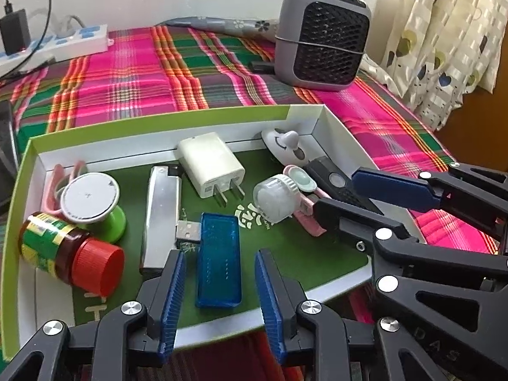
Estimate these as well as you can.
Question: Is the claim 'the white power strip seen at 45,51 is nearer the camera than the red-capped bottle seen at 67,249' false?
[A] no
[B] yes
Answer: [B] yes

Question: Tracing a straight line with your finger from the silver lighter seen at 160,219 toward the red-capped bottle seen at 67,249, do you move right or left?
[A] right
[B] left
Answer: [B] left

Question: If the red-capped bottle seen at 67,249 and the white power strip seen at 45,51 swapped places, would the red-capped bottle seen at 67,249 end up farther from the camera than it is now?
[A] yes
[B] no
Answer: [A] yes

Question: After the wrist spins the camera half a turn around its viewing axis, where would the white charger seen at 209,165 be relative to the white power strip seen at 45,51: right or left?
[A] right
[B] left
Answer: [B] left

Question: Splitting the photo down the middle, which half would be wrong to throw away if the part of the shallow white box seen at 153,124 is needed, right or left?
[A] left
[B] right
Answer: [A] left

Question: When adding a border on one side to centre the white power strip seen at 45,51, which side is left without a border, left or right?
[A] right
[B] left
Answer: [A] right

